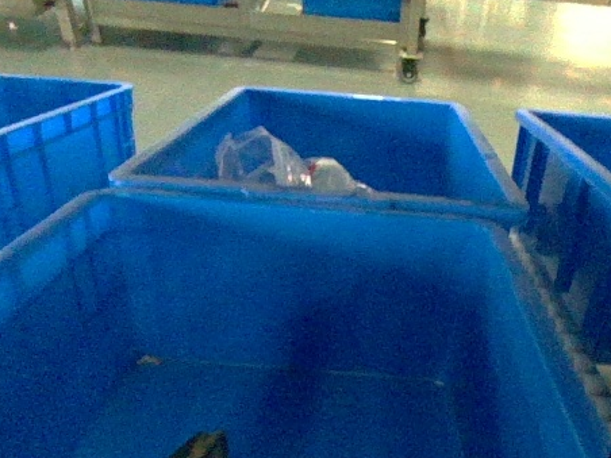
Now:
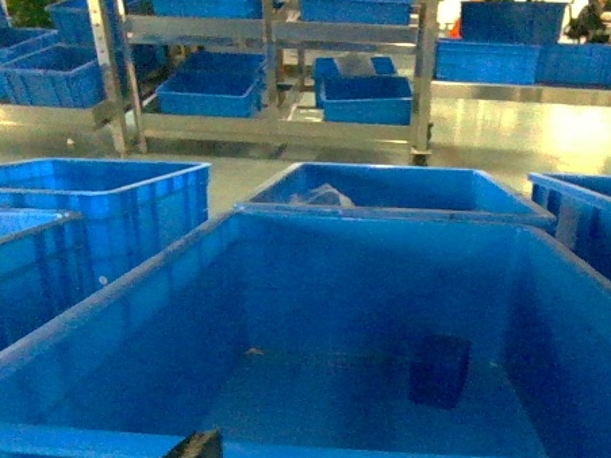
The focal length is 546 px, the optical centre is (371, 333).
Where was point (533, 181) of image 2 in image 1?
[521, 122]
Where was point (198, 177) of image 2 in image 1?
[114, 104]
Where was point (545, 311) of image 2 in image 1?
[494, 358]
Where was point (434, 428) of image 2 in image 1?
out of view
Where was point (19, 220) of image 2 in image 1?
out of view
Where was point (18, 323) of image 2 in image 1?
out of view
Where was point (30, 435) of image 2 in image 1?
out of view
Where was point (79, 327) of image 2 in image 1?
out of view
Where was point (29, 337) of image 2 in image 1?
out of view
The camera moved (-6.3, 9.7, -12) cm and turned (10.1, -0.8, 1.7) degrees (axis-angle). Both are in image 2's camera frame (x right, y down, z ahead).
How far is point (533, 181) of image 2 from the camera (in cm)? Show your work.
Match in image 1: (521, 122)
Lens distortion: small
Without the rotation = (521, 122) rotated by (-10.1, 0.8, -1.7) degrees = (517, 222)
Disparity in y = 222 − 181 = 41 px
Pixels from centre = 222 − 333 = -111 px
Depth = (focal length × move down − pixels from centre × move ahead) ÷ disparity = (546 × 9.7 − (-111) × (-12)) ÷ 41 = (5296.2 − 1332) ÷ 41 = 3964.2 ÷ 41 = 96.7 cm
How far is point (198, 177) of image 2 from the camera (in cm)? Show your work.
Match in image 1: (114, 104)
Lens distortion: small
Without the rotation = (114, 104) rotated by (-10.1, 0.8, -1.7) degrees = (132, 218)
Disparity in x = 132 − 198 = -66 px
Pixels from centre = 132 − 371 = -239 px
Depth = (focal length × move right − pixels from centre × move ahead) ÷ disparity = (546 × (-6.3) − (-239) × (-12)) ÷ (-66) = (-3439.8 − 2868) ÷ (-66) = -6307.8 ÷ (-66) = 95.6 cm
